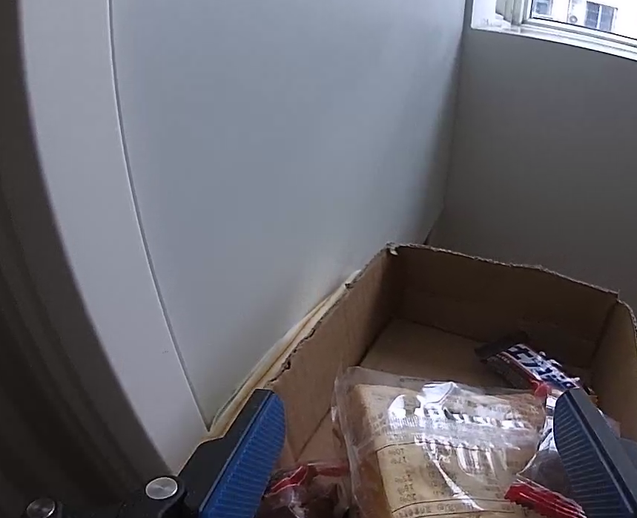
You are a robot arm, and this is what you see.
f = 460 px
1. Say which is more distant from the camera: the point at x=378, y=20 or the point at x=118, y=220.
Farther: the point at x=378, y=20
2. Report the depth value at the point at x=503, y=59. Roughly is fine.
Estimated at 61 centimeters.
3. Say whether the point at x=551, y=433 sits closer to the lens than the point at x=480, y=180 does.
Yes.
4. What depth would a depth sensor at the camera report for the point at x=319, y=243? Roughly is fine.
34 centimeters.
